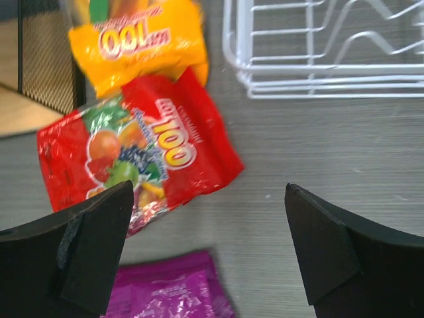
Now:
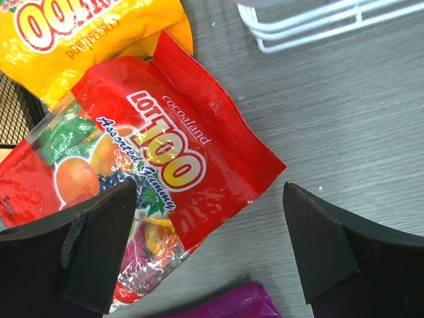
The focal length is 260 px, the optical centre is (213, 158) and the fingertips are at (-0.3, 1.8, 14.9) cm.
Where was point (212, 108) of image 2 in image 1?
[208, 123]
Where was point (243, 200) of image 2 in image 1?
[214, 185]
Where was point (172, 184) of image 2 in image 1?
[169, 163]
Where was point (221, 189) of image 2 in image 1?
[201, 174]
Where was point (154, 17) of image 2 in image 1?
[186, 56]
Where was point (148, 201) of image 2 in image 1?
[151, 170]
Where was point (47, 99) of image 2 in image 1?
[98, 88]
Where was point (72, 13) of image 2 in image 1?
[137, 41]
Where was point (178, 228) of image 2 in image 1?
[166, 192]
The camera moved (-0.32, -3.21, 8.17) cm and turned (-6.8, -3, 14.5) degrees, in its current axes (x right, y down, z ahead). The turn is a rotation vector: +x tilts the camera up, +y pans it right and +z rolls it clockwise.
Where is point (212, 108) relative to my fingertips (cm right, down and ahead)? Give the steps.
Same point in image 1: (208, 123)
Lens distortion: small, but there's too little parallax to triangulate reliably
Depth by eye ≈ 17.1 cm
Right of the camera = (x - centre x) · depth / focal length = (212 - 213) · 17.1 / 260 = -0.1 cm
Down from the camera = (y - centre y) · depth / focal length = (108 - 158) · 17.1 / 260 = -3.3 cm
From the fingertips = (right, down, depth) - fingertips = (-0.1, -3.3, 17.1) - (-0.3, 1.8, 14.9) = (0.2, -5.1, 2.2) cm
Is that point where the fingertips would close? no
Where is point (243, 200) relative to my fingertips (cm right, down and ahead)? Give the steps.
Same point in image 1: (214, 185)
Lens distortion: small
Without the rotation = (214, 185) rotated by (6.8, 3, -14.5) degrees = (230, 152)
Shift in y = 152 - 200 = -48 px
Pixels from centre = 152 - 158 = -6 px
Depth = (focal length · move down - pixels from centre · move ahead) / shift = (260 · (-3.21) - (-6) · 8.17) / (-48) = (-834.6 - (-49.02)) / (-48) = -785.58 / (-48) = 16.4 cm
Right of the camera = (x - centre x) · depth / focal length = (243 - 213) · 16.4 / 260 = 1.9 cm
Down from the camera = (y - centre y) · depth / focal length = (200 - 158) · 16.4 / 260 = 2.6 cm
From the fingertips = (right, down, depth) - fingertips = (1.9, 2.6, 16.4) - (-0.3, 1.8, 14.9) = (2.2, 0.8, 1.5) cm
Is that point where the fingertips would close? maybe
